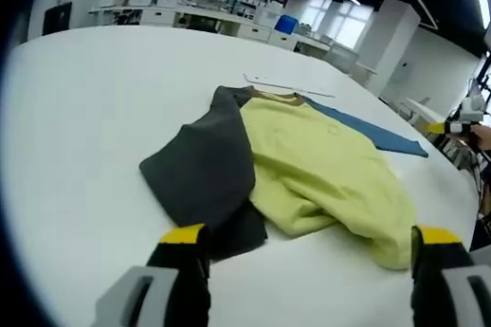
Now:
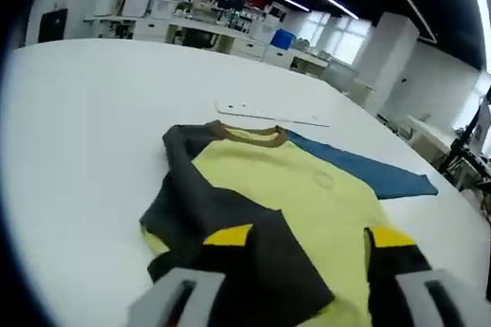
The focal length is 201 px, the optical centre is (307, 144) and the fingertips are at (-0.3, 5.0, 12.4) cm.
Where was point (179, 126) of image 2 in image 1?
[224, 87]
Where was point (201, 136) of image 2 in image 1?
[242, 94]
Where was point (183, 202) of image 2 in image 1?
[229, 138]
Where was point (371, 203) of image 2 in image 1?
[370, 149]
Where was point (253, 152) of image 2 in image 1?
[281, 107]
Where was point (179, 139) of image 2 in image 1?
[229, 93]
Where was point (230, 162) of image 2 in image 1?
[265, 112]
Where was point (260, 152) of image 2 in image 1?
[286, 107]
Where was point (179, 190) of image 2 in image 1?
[227, 129]
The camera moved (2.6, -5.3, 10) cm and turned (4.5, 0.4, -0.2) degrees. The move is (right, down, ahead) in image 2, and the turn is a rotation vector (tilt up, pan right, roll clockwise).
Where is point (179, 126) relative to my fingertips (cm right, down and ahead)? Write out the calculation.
In image 1: (224, 87)
Lens distortion: too large to triangulate
Depth ≈ 23.9 cm
Right of the camera ≈ -17.9 cm
Down from the camera ≈ -2.5 cm
Offset = (right, down, depth) - fingertips = (-17.9, -2.5, 23.9) - (-0.3, 5.0, 12.4) = (-17.6, -7.5, 11.5) cm
Between the fingers? no
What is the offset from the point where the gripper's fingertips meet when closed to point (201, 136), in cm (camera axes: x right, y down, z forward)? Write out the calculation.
In image 1: (242, 94)
Lens distortion: too large to triangulate
Depth ≈ 25.9 cm
Right of the camera ≈ -15.2 cm
Down from the camera ≈ -1.1 cm
Offset = (right, down, depth) - fingertips = (-15.2, -1.1, 25.9) - (-0.3, 5.0, 12.4) = (-14.9, -6.1, 13.5) cm
Between the fingers? no
